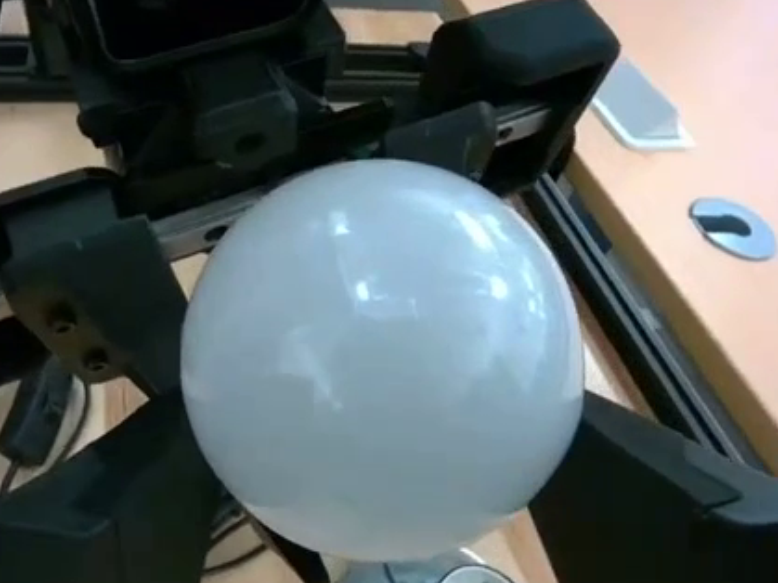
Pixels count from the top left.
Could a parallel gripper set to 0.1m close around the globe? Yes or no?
Yes

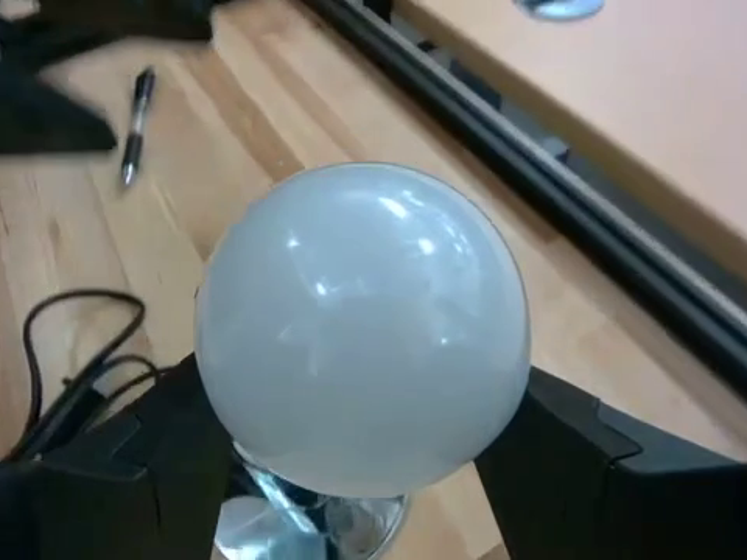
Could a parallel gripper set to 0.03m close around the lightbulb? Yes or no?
No

